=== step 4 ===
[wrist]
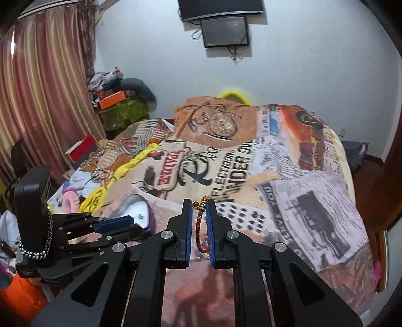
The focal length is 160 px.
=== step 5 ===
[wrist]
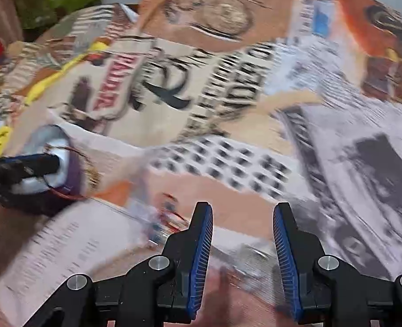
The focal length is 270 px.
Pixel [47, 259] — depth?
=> 0.180 meters
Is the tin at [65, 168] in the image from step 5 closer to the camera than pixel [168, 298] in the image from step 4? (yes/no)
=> no
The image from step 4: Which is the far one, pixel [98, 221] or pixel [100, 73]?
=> pixel [100, 73]
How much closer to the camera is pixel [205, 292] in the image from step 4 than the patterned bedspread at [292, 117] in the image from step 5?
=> 0.113 meters
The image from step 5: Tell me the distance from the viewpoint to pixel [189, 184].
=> 0.224 meters
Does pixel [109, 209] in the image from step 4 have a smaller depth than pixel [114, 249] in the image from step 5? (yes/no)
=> no
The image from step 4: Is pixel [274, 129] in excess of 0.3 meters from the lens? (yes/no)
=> yes
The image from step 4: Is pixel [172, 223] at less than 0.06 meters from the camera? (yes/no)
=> no
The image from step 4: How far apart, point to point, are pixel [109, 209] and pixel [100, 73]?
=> 2.061 meters
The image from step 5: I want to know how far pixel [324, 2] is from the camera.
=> 0.617 meters
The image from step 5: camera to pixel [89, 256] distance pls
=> 0.185 meters
